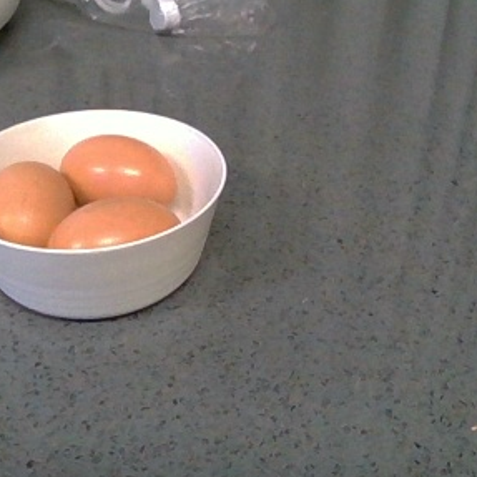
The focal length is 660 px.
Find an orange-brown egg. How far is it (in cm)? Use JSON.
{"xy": [108, 165], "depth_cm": 30.2}
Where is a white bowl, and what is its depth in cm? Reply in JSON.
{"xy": [105, 281], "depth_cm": 24.7}
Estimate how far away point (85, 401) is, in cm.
23.5
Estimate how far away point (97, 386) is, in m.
0.24
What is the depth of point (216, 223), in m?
0.33
